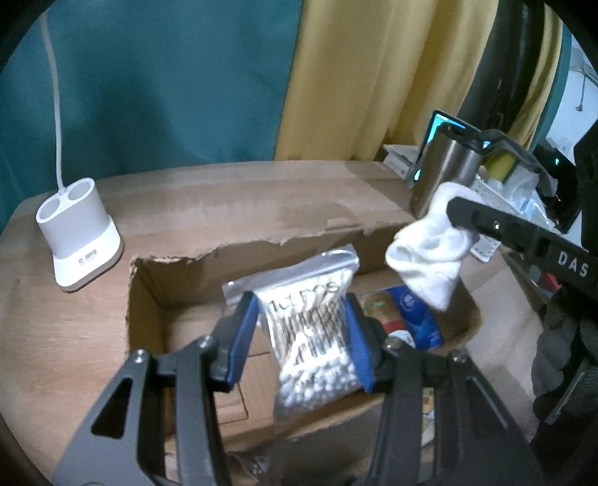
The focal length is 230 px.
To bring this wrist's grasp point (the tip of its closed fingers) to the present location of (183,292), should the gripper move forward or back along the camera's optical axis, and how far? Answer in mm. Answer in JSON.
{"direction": "forward", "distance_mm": 33}

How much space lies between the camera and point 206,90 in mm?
263

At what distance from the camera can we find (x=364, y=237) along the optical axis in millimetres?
196

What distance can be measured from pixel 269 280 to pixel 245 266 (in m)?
0.044

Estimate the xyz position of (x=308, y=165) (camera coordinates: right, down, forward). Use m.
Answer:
(0.019, -0.145, 0.411)

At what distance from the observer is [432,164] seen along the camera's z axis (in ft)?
0.935

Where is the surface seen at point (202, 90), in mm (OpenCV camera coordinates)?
(-140, -225, 261)

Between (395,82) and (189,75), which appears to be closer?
(189,75)

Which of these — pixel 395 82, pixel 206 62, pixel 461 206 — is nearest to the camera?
pixel 461 206

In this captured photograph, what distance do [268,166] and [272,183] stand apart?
2.26 inches

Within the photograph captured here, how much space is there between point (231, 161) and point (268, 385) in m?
0.358

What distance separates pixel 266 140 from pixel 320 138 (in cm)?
10.0

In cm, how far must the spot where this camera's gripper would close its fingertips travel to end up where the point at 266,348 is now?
7.0

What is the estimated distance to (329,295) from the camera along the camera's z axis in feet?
0.399

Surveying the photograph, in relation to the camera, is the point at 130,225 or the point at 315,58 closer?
the point at 130,225

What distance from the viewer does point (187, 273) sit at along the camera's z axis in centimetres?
15.3

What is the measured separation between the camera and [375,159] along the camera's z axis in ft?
1.615

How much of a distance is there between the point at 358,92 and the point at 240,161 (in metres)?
0.244

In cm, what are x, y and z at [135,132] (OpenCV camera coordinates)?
(-25.8, -17.6, 26.5)

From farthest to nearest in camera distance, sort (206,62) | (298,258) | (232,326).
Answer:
(206,62)
(298,258)
(232,326)

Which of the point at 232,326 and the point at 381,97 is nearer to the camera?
the point at 232,326

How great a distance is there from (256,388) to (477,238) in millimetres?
195

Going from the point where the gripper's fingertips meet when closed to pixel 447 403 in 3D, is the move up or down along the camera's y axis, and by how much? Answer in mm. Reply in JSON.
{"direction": "down", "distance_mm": 18}

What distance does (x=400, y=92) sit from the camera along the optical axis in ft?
1.261

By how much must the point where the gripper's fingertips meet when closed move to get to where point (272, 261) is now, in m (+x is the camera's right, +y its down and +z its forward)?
(-0.019, -0.021, 0.045)

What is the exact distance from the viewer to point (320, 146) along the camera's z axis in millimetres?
408

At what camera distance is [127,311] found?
10.3 cm
